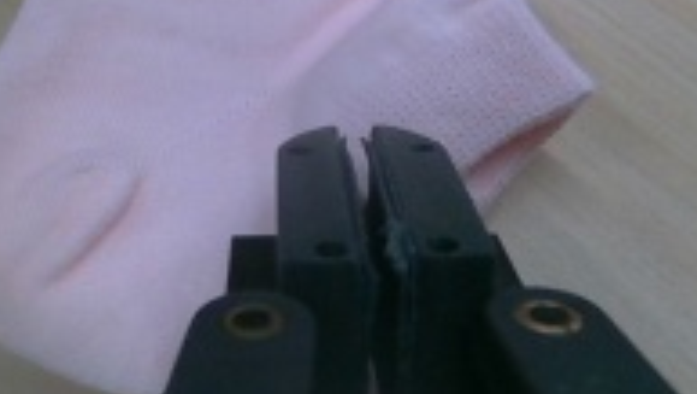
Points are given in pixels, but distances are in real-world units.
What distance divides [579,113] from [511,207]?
2.3 centimetres

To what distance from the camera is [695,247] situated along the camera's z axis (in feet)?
0.405

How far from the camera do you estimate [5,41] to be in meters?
0.129

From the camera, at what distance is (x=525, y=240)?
0.122 m

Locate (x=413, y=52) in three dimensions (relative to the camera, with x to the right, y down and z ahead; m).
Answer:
(0.009, -0.020, 0.109)

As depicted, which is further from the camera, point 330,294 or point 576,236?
point 576,236

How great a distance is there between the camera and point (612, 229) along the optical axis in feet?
0.408

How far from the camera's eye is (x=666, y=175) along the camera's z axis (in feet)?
0.424

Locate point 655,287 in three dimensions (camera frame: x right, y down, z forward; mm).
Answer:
(45, 13, 120)

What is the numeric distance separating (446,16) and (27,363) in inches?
2.88

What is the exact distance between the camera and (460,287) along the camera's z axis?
0.069 m

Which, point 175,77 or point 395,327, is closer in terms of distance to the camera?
point 395,327

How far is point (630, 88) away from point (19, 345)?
0.105 metres

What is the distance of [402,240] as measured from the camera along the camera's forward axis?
0.072 meters

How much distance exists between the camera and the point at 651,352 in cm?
11.6

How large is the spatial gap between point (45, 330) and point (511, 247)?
6.7 cm

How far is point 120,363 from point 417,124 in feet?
0.159

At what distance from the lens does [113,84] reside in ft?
0.396

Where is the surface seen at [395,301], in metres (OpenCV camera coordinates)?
(0.004, 0.009, 0.072)

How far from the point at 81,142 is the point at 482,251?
6.9 centimetres

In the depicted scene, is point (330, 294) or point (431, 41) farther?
point (431, 41)
